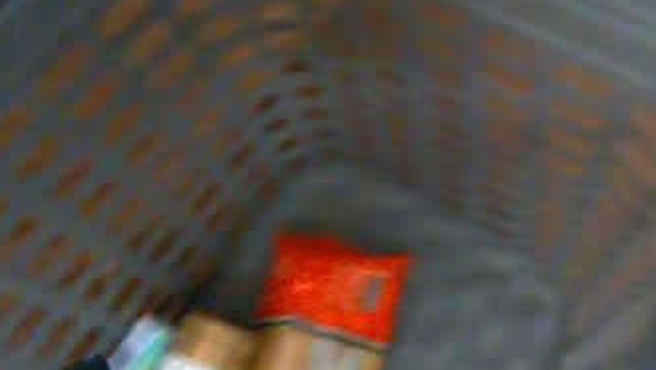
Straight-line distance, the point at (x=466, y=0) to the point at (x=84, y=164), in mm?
217 millimeters
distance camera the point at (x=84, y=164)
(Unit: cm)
It's about 36.0 centimeters away.
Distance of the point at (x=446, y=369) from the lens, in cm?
I'd say 41.6 centimeters.
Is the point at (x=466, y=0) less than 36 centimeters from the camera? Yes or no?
Yes
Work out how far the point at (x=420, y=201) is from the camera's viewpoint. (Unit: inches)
Somewhere near 18.3 inches.
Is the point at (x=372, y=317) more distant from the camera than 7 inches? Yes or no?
Yes
